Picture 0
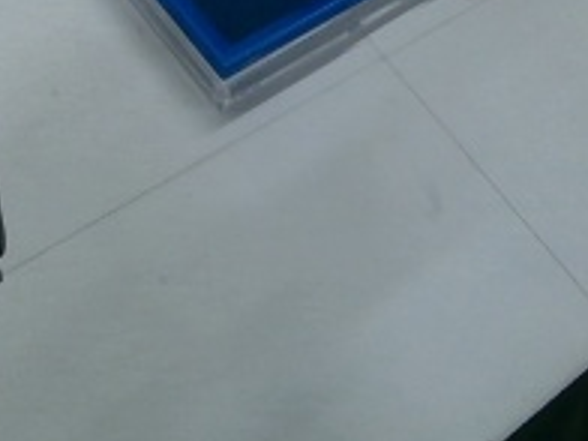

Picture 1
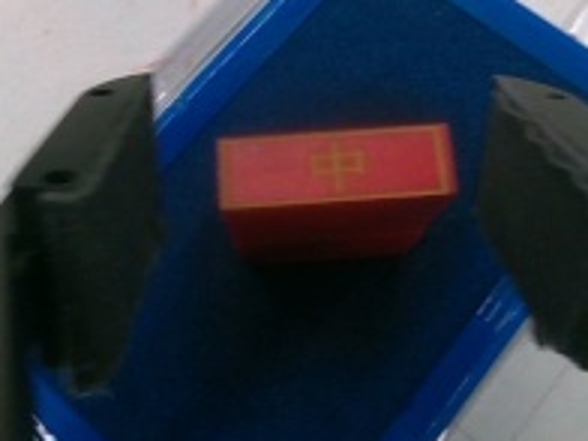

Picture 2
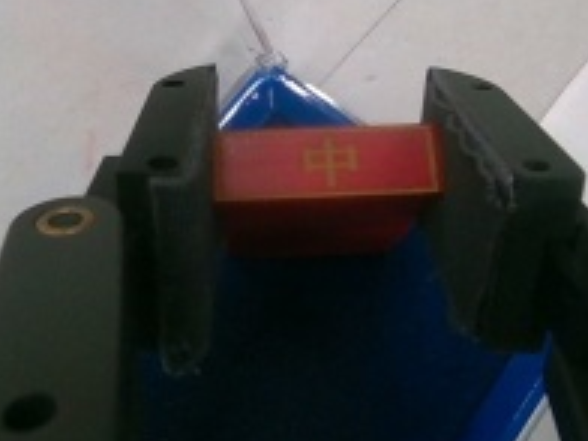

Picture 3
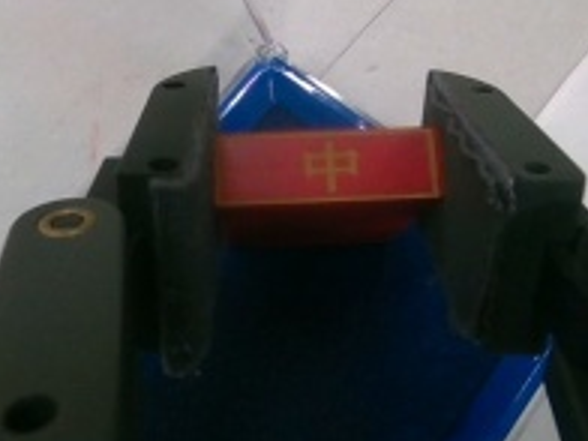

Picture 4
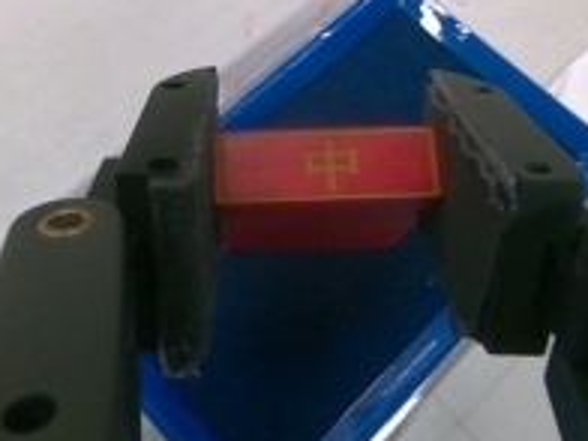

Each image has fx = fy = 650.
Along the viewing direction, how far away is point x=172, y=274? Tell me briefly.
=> Approximately 84 mm.
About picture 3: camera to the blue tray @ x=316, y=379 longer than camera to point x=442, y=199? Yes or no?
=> Yes
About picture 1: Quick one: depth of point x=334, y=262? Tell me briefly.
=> Approximately 130 mm.
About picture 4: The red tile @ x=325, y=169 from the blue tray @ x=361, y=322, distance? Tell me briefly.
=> About 66 mm, straight-line.
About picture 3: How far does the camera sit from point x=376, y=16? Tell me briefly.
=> That's 160 mm.
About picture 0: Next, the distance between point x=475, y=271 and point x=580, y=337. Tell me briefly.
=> The distance is about 33 mm.
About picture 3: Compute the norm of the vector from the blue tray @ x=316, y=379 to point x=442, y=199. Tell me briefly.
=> 45 mm or so.
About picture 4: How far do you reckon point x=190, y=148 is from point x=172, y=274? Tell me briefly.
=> About 17 mm.
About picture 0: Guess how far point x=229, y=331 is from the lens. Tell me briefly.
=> Maybe 171 mm.
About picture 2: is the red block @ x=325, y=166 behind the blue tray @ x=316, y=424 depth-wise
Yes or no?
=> No
